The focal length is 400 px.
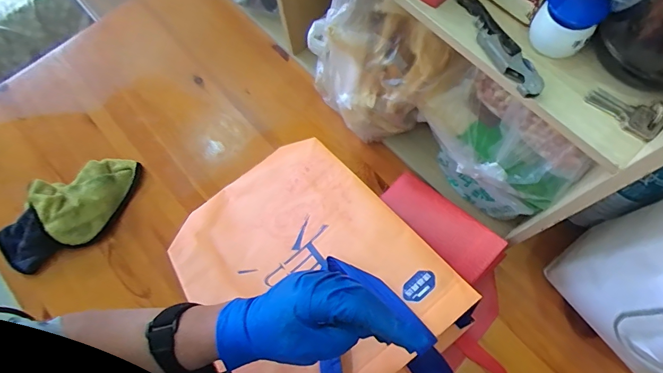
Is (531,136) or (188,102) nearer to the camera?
(531,136)

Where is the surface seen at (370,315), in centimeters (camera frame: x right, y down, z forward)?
(2.9, 9.5, 29.4)

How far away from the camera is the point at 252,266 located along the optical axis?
0.525 meters

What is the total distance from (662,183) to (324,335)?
0.389 m

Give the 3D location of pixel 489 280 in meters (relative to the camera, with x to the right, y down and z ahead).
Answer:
(0.221, 0.132, 0.555)

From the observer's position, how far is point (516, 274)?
57.0 cm

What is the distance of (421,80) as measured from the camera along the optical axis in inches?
18.62

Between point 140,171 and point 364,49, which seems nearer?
point 364,49

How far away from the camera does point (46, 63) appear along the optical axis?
28.80 inches

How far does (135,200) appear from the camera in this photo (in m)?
0.645

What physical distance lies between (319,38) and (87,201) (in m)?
0.418

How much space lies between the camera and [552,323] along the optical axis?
0.545 m

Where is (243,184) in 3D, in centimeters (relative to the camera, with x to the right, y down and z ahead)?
(-13.3, -0.3, 61.4)

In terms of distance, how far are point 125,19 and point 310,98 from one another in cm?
36.3

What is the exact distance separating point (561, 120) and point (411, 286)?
8.75 inches

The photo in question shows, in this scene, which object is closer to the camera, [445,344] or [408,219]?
[445,344]

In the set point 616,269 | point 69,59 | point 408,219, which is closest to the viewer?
point 616,269

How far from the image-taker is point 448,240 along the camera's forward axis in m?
0.533

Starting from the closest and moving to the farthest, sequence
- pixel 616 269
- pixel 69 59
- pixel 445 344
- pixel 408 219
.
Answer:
pixel 616 269 → pixel 445 344 → pixel 408 219 → pixel 69 59

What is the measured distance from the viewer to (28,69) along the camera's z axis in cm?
74.4

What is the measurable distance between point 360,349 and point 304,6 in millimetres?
505

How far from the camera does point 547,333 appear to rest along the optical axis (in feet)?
1.777

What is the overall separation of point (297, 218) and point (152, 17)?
0.491m
